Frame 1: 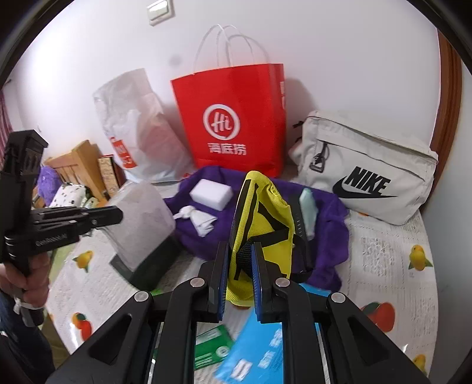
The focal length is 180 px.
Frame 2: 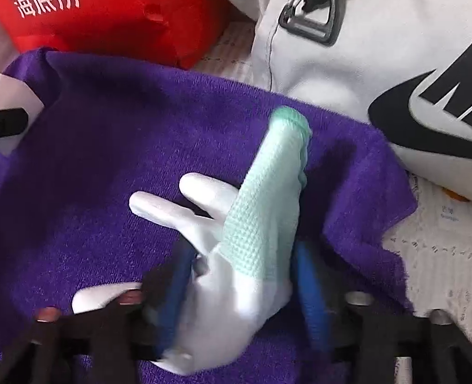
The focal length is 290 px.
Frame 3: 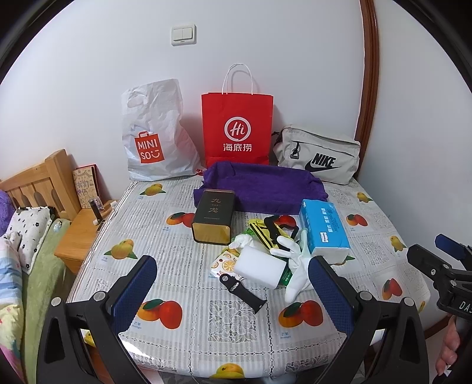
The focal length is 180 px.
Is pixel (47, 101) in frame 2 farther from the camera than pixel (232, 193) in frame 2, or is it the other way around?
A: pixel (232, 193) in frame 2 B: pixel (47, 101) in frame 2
B: pixel (47, 101) in frame 2
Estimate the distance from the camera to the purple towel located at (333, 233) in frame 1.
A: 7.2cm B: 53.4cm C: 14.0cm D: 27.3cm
D: 27.3cm
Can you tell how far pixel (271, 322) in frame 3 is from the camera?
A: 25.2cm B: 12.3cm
A: 25.2cm
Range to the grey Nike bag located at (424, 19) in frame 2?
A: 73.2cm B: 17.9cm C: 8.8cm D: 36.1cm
C: 8.8cm
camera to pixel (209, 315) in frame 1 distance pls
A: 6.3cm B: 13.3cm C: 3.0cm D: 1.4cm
A: 6.3cm
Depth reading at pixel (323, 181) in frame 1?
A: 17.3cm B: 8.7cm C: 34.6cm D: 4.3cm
C: 34.6cm
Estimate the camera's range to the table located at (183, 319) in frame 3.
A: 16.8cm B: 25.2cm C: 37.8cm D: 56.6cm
B: 25.2cm
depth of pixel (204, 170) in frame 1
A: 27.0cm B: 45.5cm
B: 45.5cm
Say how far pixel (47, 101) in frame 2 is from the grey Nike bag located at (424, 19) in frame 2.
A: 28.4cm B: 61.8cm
A: 28.4cm
